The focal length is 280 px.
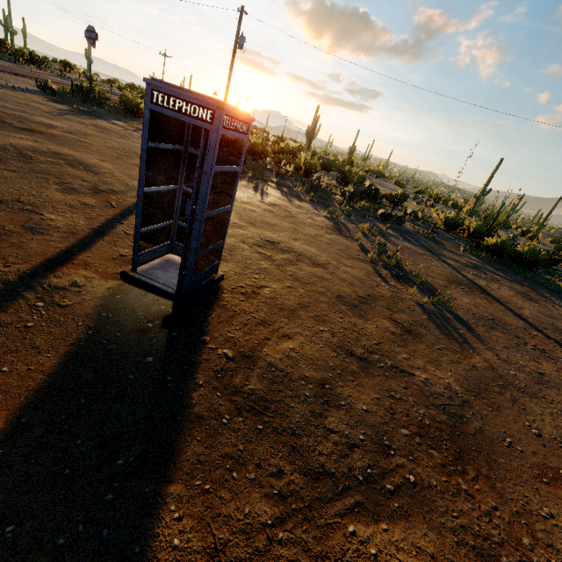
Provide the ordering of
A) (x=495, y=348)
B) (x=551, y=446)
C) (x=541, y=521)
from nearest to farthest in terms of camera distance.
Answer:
(x=541, y=521)
(x=551, y=446)
(x=495, y=348)

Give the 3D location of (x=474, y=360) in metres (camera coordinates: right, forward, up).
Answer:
(3.82, 5.55, -1.57)

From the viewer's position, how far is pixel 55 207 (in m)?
5.68

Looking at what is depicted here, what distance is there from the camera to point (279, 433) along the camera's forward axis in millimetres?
2887

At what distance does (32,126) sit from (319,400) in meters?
13.8

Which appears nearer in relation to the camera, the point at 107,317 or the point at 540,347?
the point at 107,317

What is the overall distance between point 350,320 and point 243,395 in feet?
9.42

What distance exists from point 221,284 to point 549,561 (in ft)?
16.4

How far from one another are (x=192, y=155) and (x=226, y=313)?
2529 millimetres

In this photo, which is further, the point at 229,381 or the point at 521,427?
the point at 521,427

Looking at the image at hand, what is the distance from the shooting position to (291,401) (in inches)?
128

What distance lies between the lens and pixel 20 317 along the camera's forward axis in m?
3.15

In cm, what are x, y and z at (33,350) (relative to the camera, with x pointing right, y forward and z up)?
(-252, 287, -71)

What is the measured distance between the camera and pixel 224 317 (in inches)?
167

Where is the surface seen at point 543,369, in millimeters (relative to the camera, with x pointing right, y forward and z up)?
(5681, 6070, -1906)

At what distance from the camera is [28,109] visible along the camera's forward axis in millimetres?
12336

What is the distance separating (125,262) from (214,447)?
11.5 feet

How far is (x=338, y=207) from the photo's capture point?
16.4 metres

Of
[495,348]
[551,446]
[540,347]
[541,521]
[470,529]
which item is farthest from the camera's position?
[540,347]

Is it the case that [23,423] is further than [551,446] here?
No

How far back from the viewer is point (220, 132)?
3303 mm

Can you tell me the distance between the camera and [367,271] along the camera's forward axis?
821 cm

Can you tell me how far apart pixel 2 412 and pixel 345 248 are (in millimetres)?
8750
